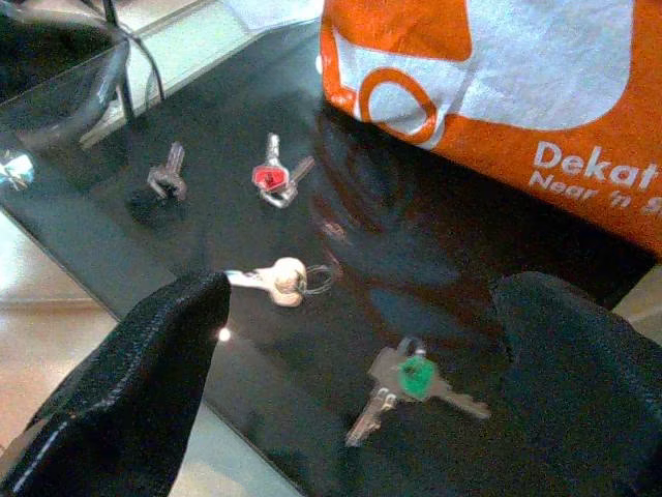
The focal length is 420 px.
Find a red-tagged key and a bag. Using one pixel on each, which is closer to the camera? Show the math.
Red-tagged key: pixel (270, 178), depth ≈ 27.1 cm
Bag: pixel (536, 93), depth ≈ 20.0 cm
Comparison: 20.0 < 27.1
Closer: bag
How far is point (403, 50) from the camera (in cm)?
23.2
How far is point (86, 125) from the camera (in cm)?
28.2
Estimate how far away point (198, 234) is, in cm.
24.4
